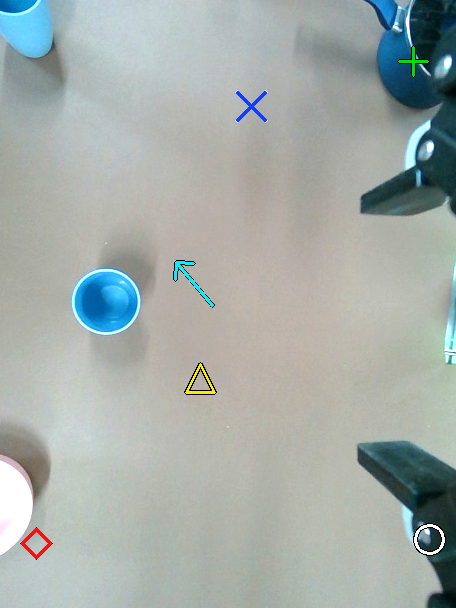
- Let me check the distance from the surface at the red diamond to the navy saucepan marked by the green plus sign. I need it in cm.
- 90.5 cm
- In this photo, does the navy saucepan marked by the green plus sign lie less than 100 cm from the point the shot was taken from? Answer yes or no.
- yes
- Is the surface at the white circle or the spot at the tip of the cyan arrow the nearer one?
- the surface at the white circle
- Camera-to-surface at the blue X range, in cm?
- 60.3 cm
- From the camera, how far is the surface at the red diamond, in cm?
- 55.4 cm
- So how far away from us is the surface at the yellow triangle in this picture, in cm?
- 60.0 cm
